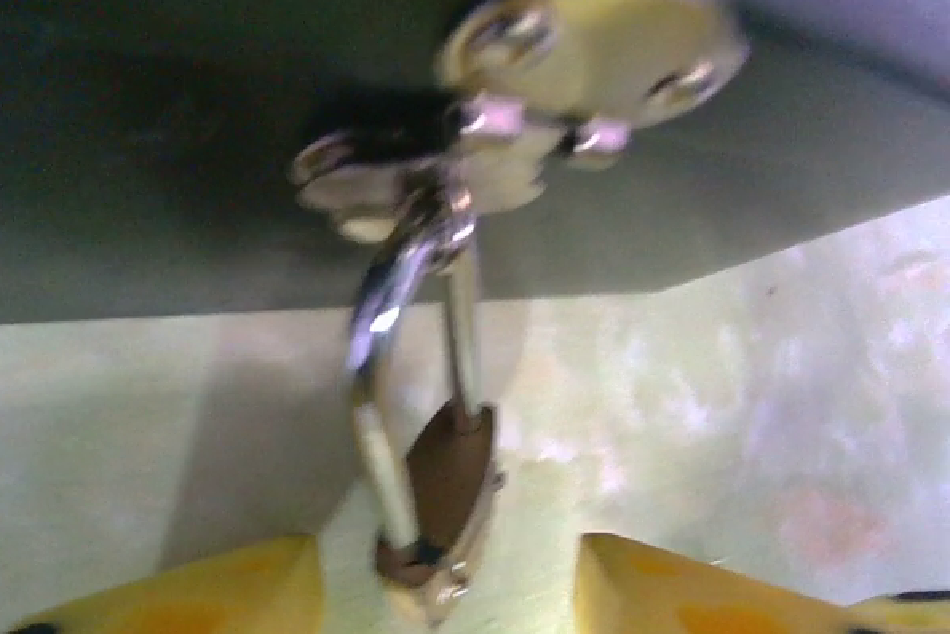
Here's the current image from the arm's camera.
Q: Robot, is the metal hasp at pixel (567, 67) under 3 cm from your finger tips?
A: Nope.
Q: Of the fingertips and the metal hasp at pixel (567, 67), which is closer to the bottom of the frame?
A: The fingertips.
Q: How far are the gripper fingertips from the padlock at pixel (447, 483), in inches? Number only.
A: 0.4
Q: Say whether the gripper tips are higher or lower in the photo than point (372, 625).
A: Higher.
